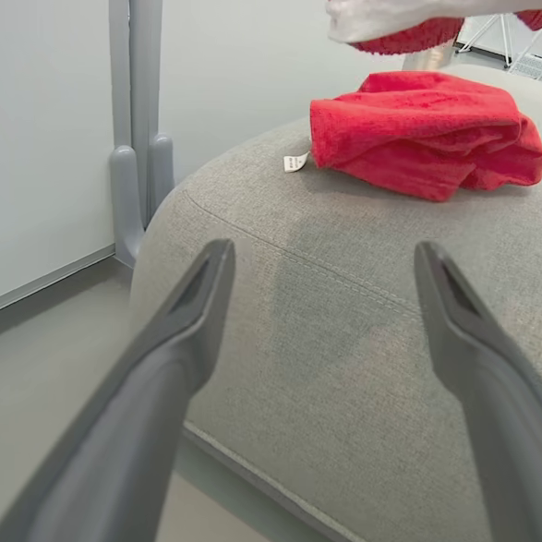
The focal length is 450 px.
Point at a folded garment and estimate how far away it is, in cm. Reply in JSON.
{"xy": [426, 134], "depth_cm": 34.3}
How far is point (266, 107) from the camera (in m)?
0.885
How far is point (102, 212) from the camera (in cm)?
64.7
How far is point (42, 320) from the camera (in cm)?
62.7
